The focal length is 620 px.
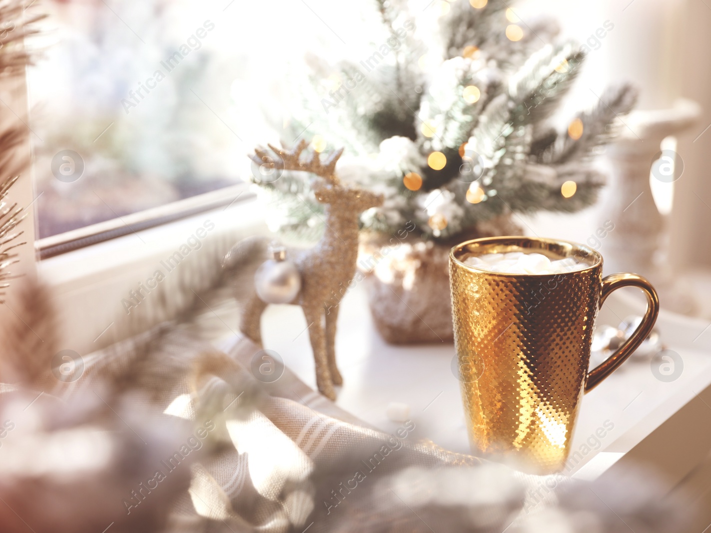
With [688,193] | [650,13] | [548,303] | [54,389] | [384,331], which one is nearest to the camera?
[54,389]

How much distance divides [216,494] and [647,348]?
2.03ft

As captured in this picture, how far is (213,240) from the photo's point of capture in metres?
0.22

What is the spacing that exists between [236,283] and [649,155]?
1376mm

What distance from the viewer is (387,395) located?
0.68 m

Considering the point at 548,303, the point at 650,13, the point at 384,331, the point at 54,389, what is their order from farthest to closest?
the point at 650,13, the point at 384,331, the point at 548,303, the point at 54,389

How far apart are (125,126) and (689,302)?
129cm

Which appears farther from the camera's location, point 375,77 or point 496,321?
point 375,77

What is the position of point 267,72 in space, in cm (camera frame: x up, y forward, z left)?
(32, 103, 15)

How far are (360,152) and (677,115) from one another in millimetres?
946

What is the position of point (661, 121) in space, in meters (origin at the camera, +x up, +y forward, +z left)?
(0.31, 1.33, -0.66)

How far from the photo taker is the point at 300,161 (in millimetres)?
598

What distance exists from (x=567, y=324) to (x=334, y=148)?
377 millimetres

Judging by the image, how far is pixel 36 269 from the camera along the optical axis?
19.8 inches

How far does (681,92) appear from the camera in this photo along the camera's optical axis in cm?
161

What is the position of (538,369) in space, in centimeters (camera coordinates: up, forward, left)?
(-7, 45, -13)

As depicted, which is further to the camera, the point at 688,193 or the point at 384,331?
the point at 688,193

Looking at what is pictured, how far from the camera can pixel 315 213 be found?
29.5 inches

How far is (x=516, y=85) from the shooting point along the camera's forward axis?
2.15 feet

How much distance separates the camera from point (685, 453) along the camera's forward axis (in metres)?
0.58

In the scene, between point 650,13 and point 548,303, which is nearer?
point 548,303

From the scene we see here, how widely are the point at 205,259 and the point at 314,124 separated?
55cm

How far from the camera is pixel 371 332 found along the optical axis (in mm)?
849
